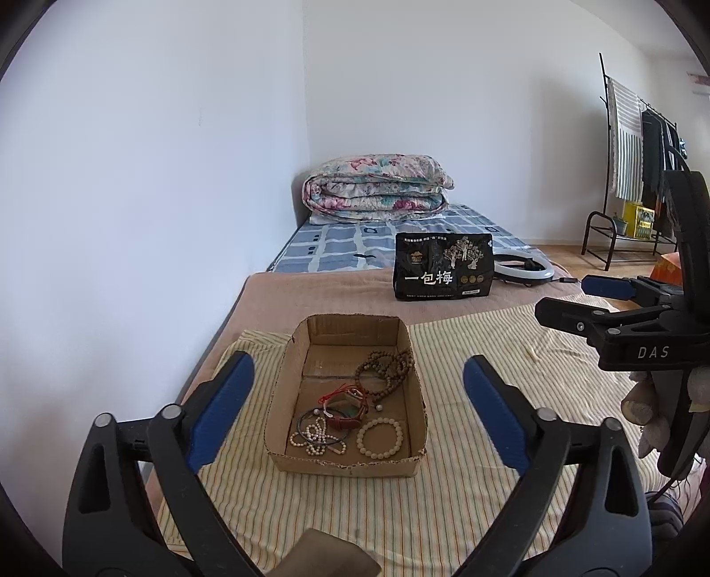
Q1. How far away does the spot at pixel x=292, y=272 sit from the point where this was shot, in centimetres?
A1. 80.7 centimetres.

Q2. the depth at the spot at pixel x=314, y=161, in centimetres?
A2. 162.9 centimetres.

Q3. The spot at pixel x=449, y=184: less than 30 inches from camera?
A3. Nope.

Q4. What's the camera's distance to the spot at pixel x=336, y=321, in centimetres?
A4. 45.4 centimetres.

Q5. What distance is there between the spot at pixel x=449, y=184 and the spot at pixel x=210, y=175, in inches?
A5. 43.7 inches.

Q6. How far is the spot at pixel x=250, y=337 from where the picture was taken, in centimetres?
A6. 49.0 centimetres.

